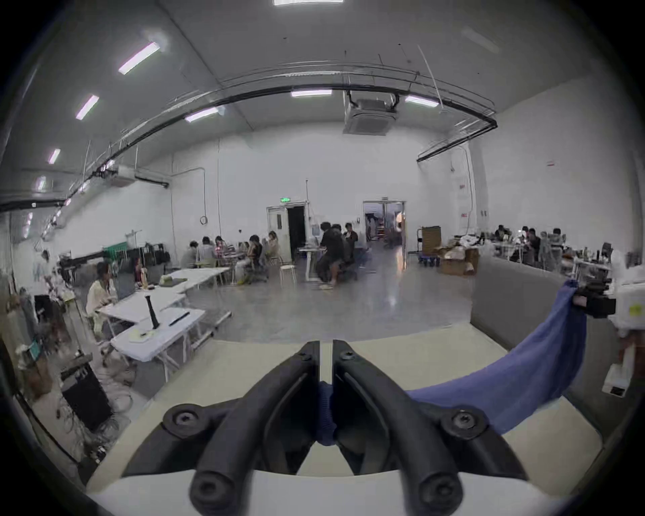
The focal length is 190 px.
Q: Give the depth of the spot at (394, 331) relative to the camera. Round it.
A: ~213 centimeters.
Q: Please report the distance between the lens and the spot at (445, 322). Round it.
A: ~213 centimeters.
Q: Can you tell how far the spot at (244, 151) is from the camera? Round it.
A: ~621 centimeters.
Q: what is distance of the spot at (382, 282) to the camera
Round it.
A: ~402 centimeters.
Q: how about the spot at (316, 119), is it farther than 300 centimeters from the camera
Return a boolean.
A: True
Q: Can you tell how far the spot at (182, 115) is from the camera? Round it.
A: ~235 centimeters.
